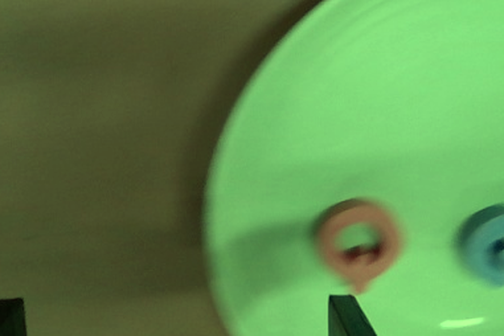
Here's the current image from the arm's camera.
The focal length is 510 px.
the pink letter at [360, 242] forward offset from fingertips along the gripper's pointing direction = 0.039 m
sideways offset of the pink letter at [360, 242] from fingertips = 0.070 m right
